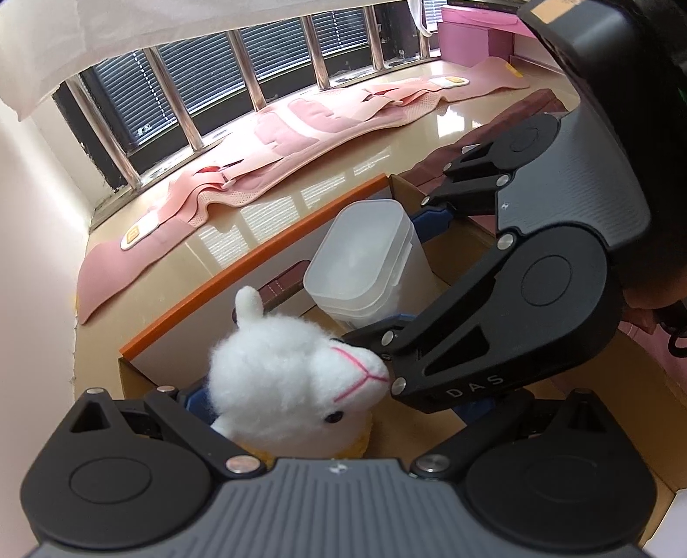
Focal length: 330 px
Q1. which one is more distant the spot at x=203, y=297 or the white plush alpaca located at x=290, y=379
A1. spot at x=203, y=297

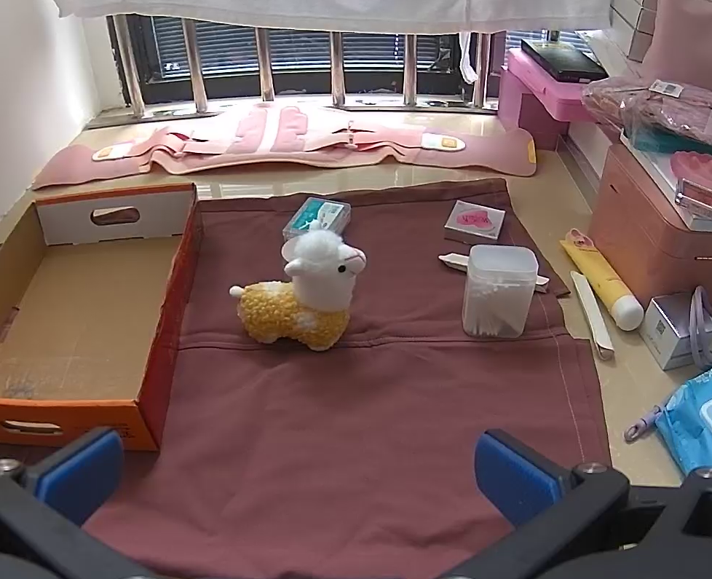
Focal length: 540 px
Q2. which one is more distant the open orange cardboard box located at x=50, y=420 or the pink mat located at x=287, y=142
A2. pink mat

